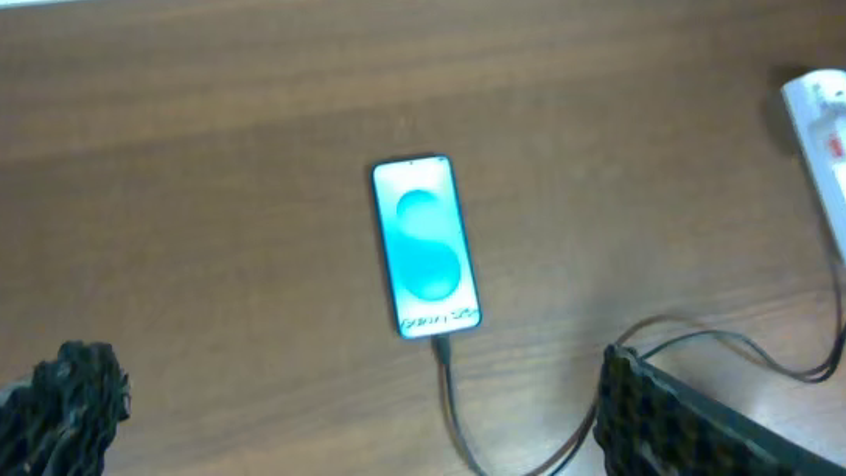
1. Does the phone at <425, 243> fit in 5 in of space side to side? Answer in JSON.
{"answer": true}
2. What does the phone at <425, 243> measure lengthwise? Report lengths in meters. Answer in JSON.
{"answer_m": 0.159}
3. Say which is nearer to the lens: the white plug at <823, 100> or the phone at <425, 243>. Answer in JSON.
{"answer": "phone"}
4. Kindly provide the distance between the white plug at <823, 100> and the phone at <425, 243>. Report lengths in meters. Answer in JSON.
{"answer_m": 0.460}
